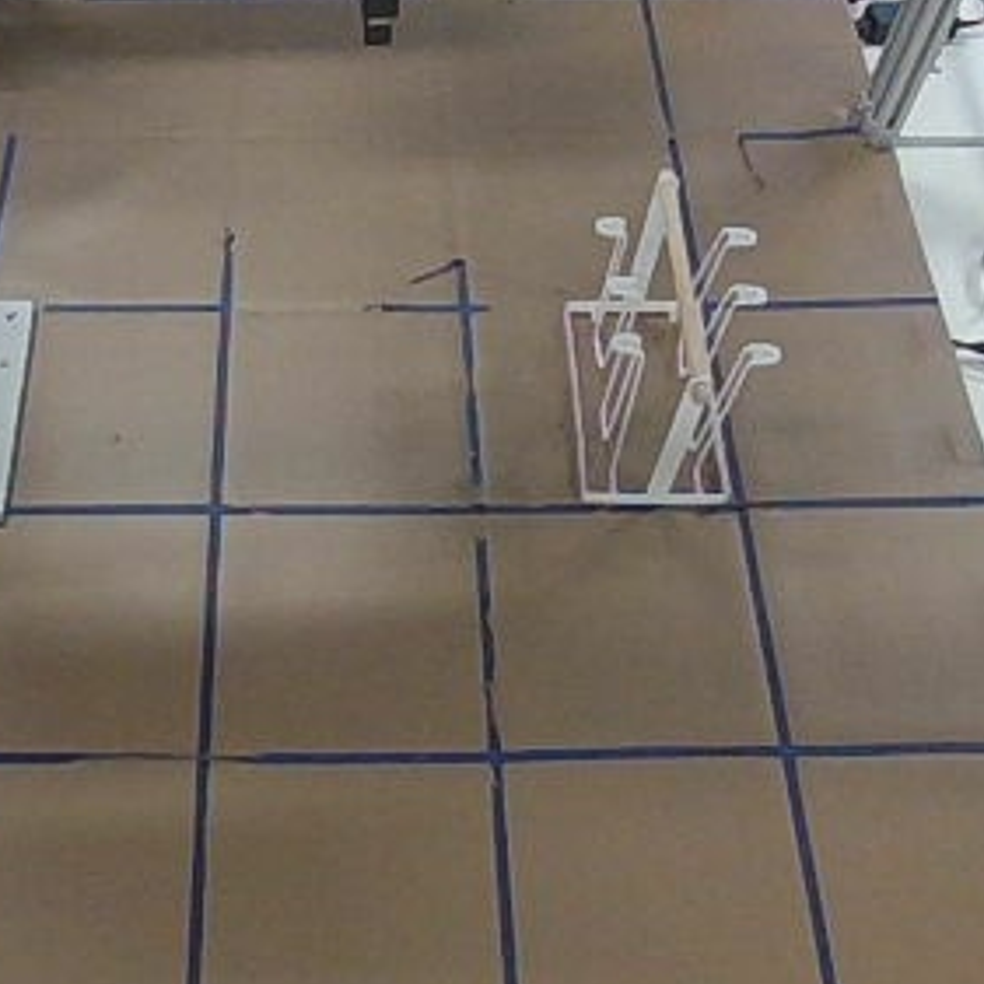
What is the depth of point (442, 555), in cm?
115.5
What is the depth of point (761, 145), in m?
1.40
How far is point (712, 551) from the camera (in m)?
1.15
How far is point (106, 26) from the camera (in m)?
1.51
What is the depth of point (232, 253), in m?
1.34
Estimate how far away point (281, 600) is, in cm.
113.4
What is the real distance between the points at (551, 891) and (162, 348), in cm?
63.8
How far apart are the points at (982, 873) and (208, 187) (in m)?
0.98
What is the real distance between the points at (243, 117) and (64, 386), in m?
0.41
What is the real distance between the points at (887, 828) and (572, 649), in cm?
28.4
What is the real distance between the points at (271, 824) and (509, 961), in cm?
21.2
